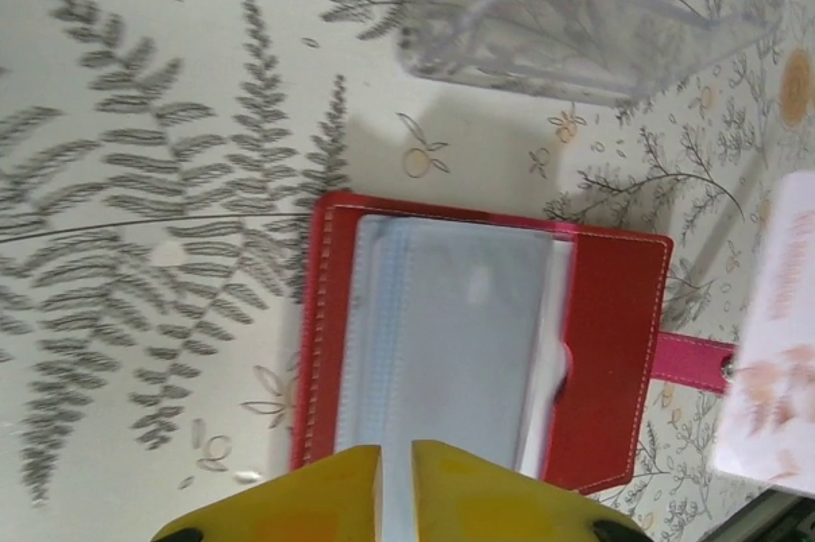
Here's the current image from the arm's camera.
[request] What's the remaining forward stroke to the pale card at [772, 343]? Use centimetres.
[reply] approx. 4.0cm
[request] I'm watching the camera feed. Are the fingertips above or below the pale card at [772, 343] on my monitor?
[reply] below
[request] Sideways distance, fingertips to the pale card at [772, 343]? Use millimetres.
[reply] right 94mm
